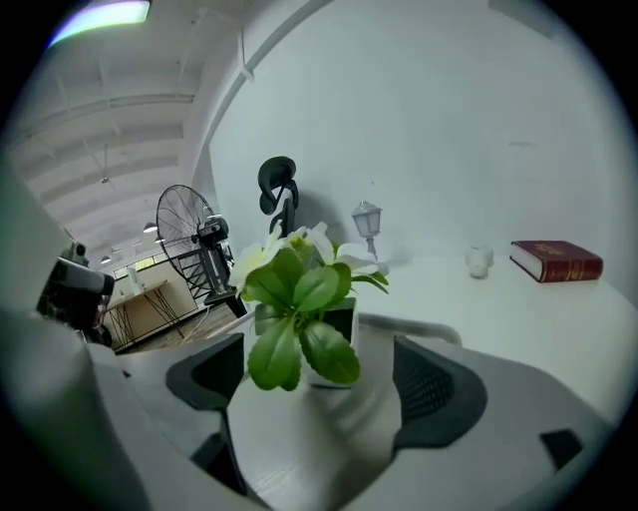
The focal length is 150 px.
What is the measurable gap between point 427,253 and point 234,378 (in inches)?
20.09

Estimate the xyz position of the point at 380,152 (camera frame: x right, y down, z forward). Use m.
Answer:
(0.191, -0.332, 0.393)

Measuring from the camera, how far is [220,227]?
0.840 meters

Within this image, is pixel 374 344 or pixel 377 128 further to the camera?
pixel 377 128

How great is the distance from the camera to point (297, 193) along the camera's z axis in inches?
21.74

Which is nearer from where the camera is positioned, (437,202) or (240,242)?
(437,202)

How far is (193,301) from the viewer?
1.893m

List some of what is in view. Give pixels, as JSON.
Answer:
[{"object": "pot", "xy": [344, 321]}]

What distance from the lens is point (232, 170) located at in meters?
0.979

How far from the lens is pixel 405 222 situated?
42.0 centimetres

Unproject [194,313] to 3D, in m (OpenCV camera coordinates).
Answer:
(-1.931, 0.859, 1.868)

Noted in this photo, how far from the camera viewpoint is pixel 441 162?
0.297 metres

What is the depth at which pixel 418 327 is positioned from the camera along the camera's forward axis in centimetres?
15.1

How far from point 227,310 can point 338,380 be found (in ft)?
8.275

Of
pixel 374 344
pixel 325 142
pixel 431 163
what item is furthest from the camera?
pixel 325 142

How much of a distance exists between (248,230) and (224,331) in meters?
1.005

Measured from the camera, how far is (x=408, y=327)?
0.515ft

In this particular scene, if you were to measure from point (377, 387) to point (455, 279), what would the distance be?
27.8cm
